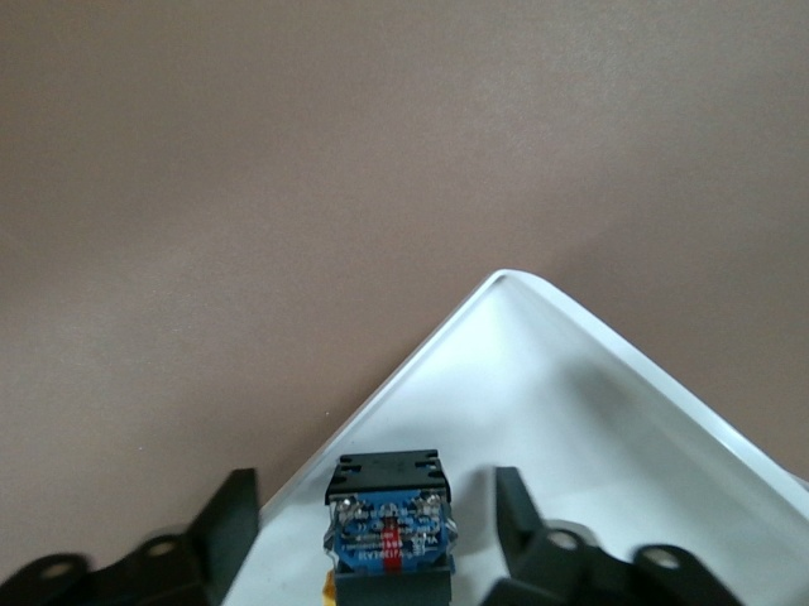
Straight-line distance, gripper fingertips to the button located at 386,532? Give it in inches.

1.2 inches

